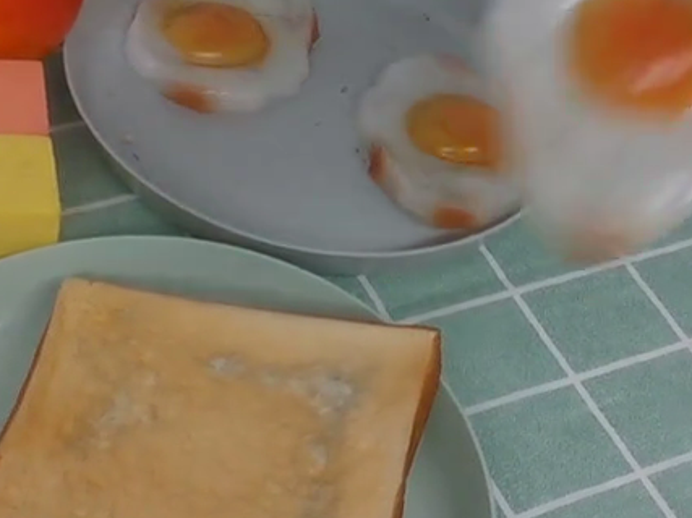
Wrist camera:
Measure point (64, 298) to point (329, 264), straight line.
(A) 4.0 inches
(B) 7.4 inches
(A) 4.0 inches
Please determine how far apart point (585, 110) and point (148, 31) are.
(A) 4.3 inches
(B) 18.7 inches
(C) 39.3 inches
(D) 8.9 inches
(D) 8.9 inches
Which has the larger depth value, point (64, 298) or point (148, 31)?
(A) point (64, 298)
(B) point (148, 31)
(B) point (148, 31)
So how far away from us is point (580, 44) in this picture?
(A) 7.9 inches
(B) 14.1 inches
(B) 14.1 inches
